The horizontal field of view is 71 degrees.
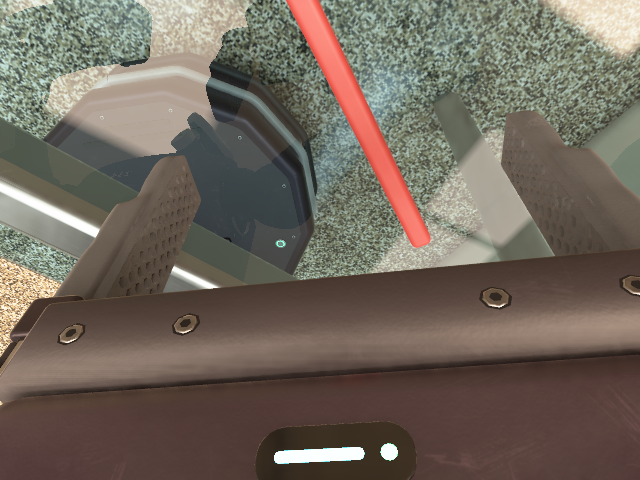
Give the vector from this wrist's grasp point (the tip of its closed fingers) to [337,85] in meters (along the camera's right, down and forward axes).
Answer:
(-0.001, -0.031, 0.012)

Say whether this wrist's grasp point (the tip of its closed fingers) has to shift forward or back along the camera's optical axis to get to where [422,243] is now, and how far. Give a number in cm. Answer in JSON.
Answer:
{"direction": "forward", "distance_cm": 5.9}

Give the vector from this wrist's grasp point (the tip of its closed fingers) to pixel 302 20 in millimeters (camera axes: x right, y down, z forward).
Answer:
(-14, -49, -2)

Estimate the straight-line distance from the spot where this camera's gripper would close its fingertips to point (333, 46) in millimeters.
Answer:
42

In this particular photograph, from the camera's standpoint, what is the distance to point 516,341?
0.208 ft

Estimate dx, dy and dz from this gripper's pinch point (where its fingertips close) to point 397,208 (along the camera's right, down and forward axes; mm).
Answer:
(28, 14, 47)

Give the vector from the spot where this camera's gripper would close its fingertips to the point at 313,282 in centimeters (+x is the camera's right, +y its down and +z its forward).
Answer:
(-0.9, 3.6, -8.2)

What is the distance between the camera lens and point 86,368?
0.071m

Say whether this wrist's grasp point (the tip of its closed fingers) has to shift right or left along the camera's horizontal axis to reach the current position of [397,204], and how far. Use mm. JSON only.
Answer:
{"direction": "right", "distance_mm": 28}

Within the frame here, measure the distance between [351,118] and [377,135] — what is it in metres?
0.013

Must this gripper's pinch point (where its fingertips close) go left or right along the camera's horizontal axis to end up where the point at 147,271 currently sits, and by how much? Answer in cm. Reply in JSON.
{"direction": "left", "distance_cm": 5.6}

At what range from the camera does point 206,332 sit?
73 mm

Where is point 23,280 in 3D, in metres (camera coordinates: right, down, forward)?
(-0.883, 0.121, 1.338)

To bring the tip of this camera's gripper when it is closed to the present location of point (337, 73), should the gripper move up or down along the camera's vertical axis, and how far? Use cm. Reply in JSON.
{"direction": "up", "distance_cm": 3.4}

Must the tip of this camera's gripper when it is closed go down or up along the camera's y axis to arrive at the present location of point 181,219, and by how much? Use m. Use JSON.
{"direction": "down", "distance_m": 0.022}

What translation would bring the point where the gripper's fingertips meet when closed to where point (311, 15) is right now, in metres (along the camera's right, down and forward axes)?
(-0.011, -0.050, -0.003)

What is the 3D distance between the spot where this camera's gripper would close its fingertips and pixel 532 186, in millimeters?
63

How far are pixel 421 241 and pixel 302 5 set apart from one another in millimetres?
118

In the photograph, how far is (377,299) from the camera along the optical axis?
7.4 centimetres
